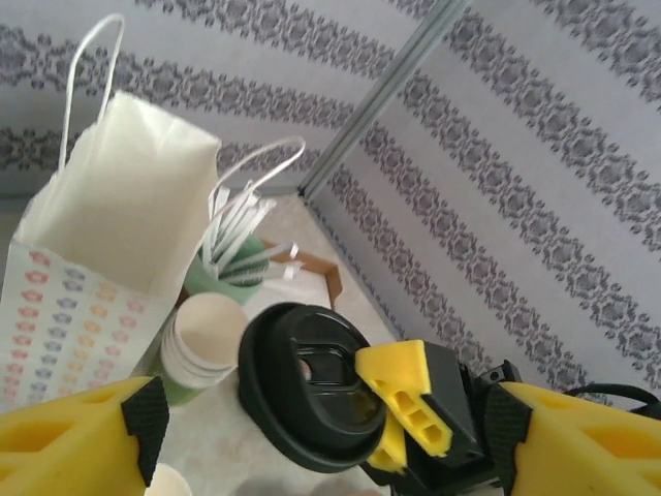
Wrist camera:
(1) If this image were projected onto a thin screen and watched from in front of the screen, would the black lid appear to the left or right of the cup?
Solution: right
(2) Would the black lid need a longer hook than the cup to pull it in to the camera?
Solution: no
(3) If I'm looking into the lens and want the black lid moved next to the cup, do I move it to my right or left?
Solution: right
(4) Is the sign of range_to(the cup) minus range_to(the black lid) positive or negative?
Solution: positive
